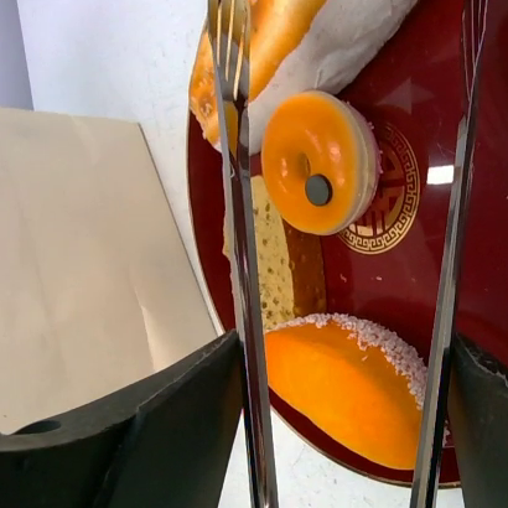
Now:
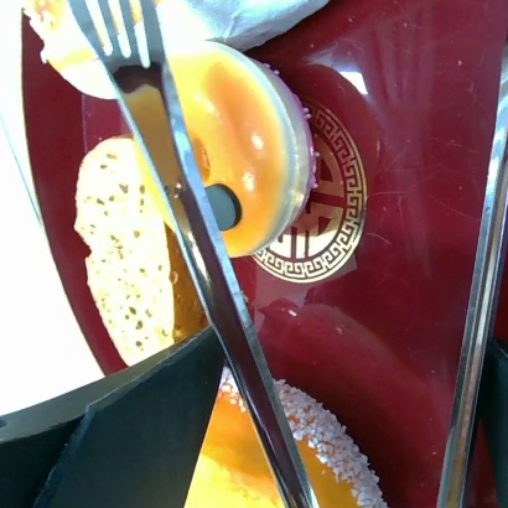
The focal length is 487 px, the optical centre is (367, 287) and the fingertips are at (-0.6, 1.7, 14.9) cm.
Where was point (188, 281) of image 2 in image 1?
[302, 269]
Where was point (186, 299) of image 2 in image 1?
[302, 281]
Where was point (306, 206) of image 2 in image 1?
[379, 193]
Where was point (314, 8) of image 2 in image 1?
[367, 58]
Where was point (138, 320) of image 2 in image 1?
[267, 310]
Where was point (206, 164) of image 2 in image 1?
[307, 169]
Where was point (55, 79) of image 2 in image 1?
[208, 155]
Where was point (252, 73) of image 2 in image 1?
[332, 103]
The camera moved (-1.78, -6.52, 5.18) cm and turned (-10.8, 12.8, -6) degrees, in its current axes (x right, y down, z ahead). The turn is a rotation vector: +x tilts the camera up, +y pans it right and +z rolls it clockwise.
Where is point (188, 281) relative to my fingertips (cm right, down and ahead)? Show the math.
Match in image 1: (302, 269)
Lens distortion: small
Corrected for the turn = (302, 269) rotated by (10.8, -12.8, 6) degrees = (190, 158)
Shift in y = 158 - 281 = -123 px
Pixels from centre = 158 - 287 = -129 px
Depth = (focal length · move down - pixels from centre · move ahead) / shift = (487 · (-6.52) - (-129) · 5.18) / (-123) = (-3175.24 - (-668.22)) / (-123) = -2507.02 / (-123) = 20.4 cm
Right of the camera = (x - centre x) · depth / focal length = (188 - 367) · 20.4 / 487 = -7.5 cm
Down from the camera = (y - centre y) · depth / focal length = (281 - 287) · 20.4 / 487 = -0.3 cm
From the fingertips = (right, down, depth) - fingertips = (-7.5, -0.3, 20.4) - (-0.6, 1.7, 14.9) = (-6.9, -2.0, 5.5) cm
Would closing now pinch that exact spot? no
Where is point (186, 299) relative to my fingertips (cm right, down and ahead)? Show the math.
Match in image 1: (302, 281)
Lens distortion: small
Corrected for the turn = (302, 281) rotated by (10.8, -12.8, 6) degrees = (189, 171)
Shift in y = 171 - 299 = -128 px
Pixels from centre = 171 - 287 = -116 px
Depth = (focal length · move down - pixels from centre · move ahead) / shift = (487 · (-6.52) - (-116) · 5.18) / (-128) = (-3175.24 - (-600.88)) / (-128) = -2574.36 / (-128) = 20.1 cm
Right of the camera = (x - centre x) · depth / focal length = (186 - 367) · 20.1 / 487 = -7.5 cm
Down from the camera = (y - centre y) · depth / focal length = (299 - 287) · 20.1 / 487 = 0.5 cm
From the fingertips = (right, down, depth) - fingertips = (-7.5, 0.5, 20.1) - (-0.6, 1.7, 14.9) = (-6.9, -1.2, 5.2) cm
Would closing now pinch that exact spot? no
